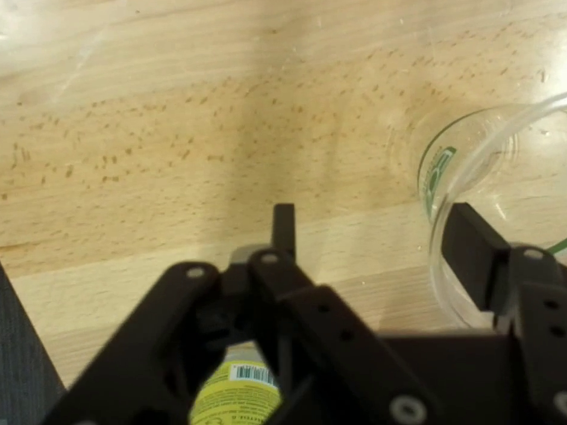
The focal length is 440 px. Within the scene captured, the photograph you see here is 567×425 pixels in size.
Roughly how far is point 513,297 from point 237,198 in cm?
16.3

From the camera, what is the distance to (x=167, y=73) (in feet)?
0.723

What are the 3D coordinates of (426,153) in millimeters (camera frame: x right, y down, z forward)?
(75, -31, 230)

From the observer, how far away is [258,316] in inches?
4.65

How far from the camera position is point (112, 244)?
24.9cm

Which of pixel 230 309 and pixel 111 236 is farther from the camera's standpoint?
pixel 111 236

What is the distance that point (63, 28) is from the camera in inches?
8.46

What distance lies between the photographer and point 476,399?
77mm

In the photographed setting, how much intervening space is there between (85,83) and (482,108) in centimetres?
20.0

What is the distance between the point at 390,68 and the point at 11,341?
1.387 metres

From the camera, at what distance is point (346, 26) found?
212mm

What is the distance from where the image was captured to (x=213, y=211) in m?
0.243

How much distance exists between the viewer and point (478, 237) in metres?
0.139

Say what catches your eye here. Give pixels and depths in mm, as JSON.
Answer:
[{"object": "yellow-labelled spray bottle", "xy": [235, 393], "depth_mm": 215}]

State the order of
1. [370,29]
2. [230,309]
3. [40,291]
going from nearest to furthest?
[230,309]
[370,29]
[40,291]

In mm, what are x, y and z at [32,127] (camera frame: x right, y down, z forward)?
(-127, -43, 230)

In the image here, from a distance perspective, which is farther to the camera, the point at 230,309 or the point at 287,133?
the point at 287,133

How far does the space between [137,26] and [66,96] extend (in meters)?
0.050
